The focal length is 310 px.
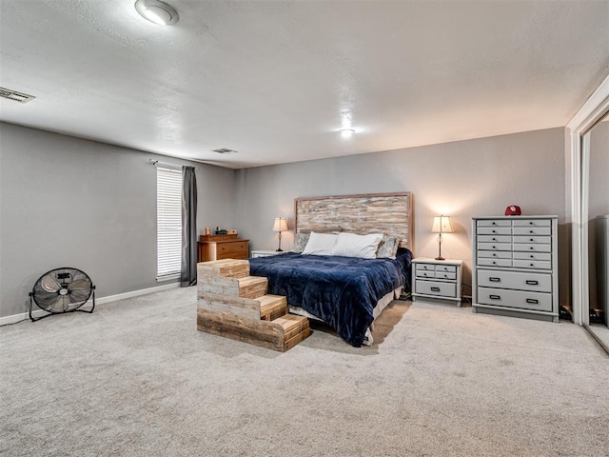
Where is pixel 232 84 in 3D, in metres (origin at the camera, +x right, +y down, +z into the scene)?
(-0.63, -1.26, 2.76)

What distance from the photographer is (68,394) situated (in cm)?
217

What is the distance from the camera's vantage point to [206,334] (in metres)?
3.31

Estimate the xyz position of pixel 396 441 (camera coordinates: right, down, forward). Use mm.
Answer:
(492, 1139, 1686)

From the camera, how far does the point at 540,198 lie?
4164 mm

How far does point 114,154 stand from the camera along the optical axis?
4789 mm

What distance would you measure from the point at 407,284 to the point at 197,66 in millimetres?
3966

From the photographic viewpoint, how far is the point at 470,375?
2.40 meters

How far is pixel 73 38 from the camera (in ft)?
6.76

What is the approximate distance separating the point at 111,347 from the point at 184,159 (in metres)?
3.80

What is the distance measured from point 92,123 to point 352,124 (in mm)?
3118

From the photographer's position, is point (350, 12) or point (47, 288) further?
point (47, 288)

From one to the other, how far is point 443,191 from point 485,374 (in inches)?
120

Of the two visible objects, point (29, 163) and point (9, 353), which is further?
point (29, 163)

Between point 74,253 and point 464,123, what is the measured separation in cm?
541

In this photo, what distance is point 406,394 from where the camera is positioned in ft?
7.00

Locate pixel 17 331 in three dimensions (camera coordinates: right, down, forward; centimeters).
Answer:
(-315, 113, 345)

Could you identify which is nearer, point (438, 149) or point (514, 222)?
point (514, 222)

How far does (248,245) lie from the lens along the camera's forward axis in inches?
269

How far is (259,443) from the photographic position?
5.50 feet

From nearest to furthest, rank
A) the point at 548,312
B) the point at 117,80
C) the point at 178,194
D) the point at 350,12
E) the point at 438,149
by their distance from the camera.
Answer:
the point at 350,12
the point at 117,80
the point at 548,312
the point at 438,149
the point at 178,194

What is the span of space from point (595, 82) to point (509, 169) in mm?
1702

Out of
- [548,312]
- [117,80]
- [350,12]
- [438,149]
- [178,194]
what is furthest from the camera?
[178,194]
